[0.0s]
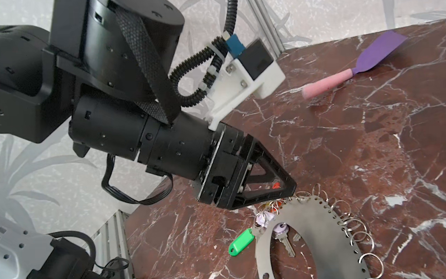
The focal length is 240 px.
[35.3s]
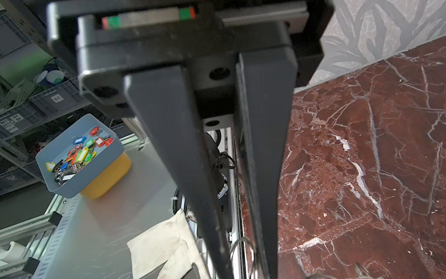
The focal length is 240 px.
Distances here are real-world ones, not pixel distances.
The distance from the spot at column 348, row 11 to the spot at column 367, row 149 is 37.2 centimetres.
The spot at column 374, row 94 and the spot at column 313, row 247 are 36.8 centimetres apart.
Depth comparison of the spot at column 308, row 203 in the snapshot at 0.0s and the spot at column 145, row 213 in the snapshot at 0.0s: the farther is the spot at column 145, row 213 in the snapshot at 0.0s.
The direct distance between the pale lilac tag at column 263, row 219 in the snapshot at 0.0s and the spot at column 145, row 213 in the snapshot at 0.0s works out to 38.0 centimetres.
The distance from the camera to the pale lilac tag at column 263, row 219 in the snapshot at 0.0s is 34.0 centimetres.
